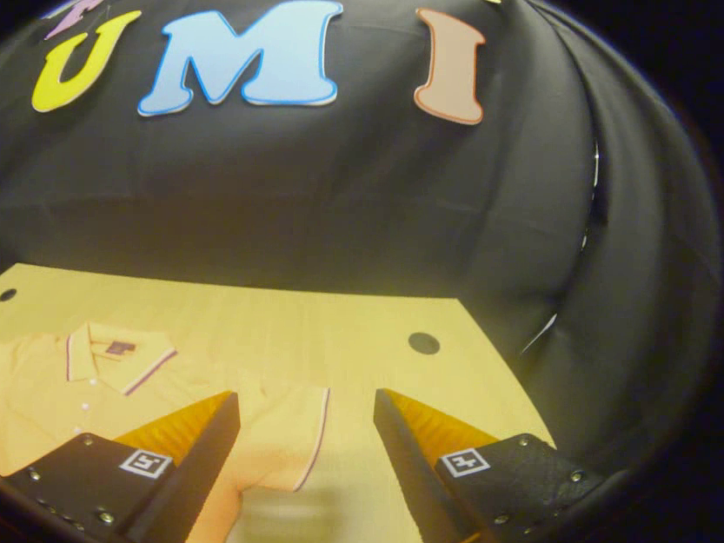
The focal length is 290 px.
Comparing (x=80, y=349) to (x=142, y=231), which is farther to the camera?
(x=142, y=231)

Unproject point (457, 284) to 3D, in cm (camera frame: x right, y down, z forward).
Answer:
(21.3, 3.1, 58.7)

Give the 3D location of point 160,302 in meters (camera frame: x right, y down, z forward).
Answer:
(-0.348, 0.062, 0.388)

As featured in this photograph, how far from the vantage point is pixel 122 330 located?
289mm

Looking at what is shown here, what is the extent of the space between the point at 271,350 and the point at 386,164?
38.6 centimetres

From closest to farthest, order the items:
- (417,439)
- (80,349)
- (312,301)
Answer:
(417,439) → (80,349) → (312,301)

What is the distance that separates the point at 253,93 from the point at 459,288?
59.0 cm

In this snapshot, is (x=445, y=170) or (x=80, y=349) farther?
(x=445, y=170)

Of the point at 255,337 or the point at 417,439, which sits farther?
the point at 255,337

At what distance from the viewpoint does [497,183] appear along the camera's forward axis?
0.489 meters

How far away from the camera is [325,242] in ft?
1.608

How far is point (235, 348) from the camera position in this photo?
1.125 feet

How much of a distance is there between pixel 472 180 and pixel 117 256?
2.411 feet

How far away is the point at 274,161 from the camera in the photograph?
0.404m

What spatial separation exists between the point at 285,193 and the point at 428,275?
333mm

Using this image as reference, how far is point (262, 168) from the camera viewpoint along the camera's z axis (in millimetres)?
405

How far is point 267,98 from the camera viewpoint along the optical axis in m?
0.351

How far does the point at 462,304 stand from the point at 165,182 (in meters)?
0.659

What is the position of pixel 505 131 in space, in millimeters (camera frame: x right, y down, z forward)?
(312, -317, 444)

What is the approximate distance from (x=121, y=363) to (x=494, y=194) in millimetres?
708

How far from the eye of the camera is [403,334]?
44.7cm

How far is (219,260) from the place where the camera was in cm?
46.0

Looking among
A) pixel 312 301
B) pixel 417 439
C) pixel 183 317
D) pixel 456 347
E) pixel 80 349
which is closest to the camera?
pixel 417 439
